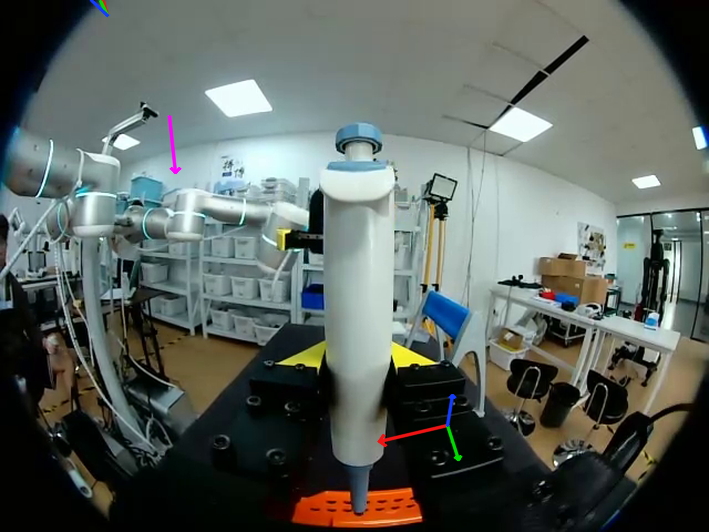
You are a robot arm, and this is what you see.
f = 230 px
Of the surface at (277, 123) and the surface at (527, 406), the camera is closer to the surface at (527, 406).
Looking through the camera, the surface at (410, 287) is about 2.62 meters away.
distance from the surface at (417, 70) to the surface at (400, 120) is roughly 0.88 meters
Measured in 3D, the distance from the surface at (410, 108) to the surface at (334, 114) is 0.86 meters.
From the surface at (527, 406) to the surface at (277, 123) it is 3.90 meters.
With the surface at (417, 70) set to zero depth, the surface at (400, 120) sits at 0.88 meters.
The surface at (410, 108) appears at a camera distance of 2.05 meters.
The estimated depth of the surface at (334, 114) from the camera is 2.28 meters.
